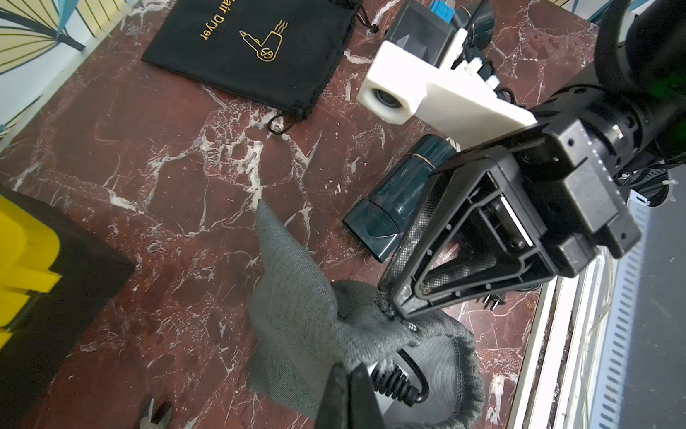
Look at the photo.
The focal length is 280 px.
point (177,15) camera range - 41.2 centimeters
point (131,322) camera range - 32.4 centimeters
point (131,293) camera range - 33.2 centimeters
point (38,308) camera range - 21.3 centimeters
